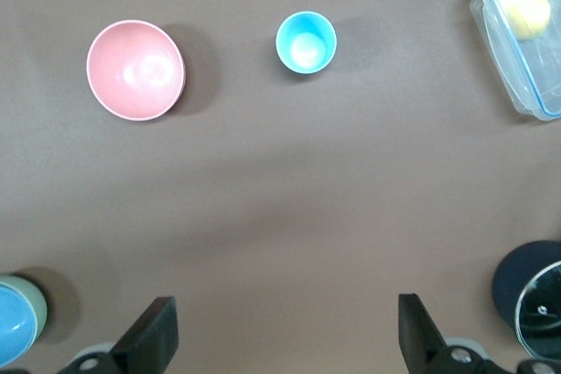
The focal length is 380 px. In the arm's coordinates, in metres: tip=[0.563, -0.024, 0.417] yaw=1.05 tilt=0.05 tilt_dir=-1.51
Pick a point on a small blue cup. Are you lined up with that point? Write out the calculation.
Small blue cup: at (306, 43)
Spot straight below the gripper: (316, 160)
Offset right in the picture ≈ -0.013 m
Offset up in the picture ≈ 0.175 m
Picture right, in the arm's axes = (cos(yaw), sin(yaw)) = (cos(1.05), sin(1.05)) = (0.498, 0.867)
Picture up, in the arm's axes = (-sin(yaw), cos(yaw)) = (-0.867, 0.498)
Move = offset right × picture right + offset up × picture up = -0.013 × (0.498, 0.867) + 0.175 × (-0.867, 0.498) = (-0.158, 0.076) m
Target = tip + move = (0.563, -0.024) + (-0.158, 0.076) = (0.405, 0.052) m
Length of the move = √((-0.158)² + 0.076²) = 0.175 m
Lined up (within 0.02 m)? 0.175 ≥ 0.02, so no
